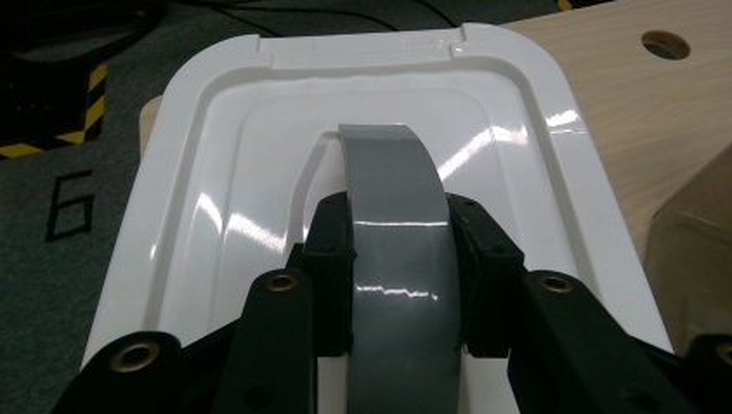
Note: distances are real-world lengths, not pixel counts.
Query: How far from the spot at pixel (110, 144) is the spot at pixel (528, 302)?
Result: 134.5 centimeters
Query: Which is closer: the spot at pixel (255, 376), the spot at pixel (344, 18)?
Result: the spot at pixel (255, 376)
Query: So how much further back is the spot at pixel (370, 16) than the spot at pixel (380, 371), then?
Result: 137.2 centimeters
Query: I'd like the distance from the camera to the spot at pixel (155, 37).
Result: 138.2 centimeters
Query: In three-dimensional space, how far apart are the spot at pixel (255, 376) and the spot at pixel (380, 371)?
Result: 4.0 centimeters
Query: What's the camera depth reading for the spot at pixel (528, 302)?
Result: 7.1 centimeters
